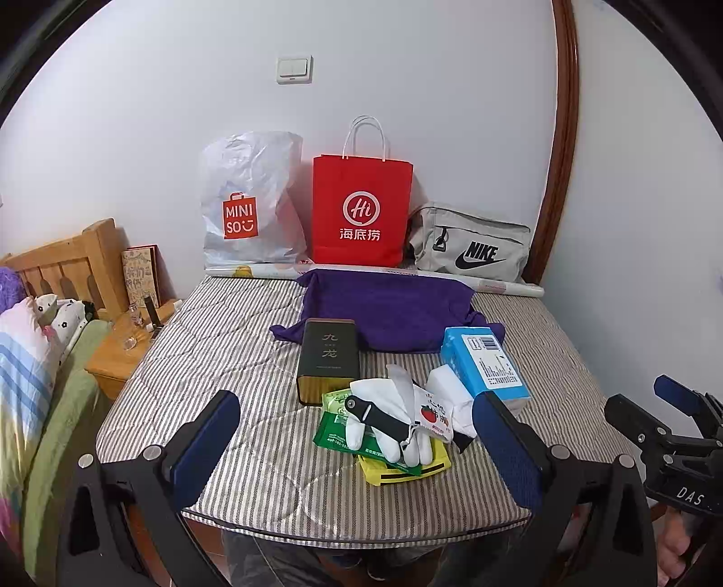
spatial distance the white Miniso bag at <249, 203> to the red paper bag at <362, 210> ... 25.8 centimeters.
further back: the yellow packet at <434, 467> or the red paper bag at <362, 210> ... The red paper bag.
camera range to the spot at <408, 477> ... 26.3 centimeters.
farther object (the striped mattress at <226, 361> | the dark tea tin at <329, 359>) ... The striped mattress.
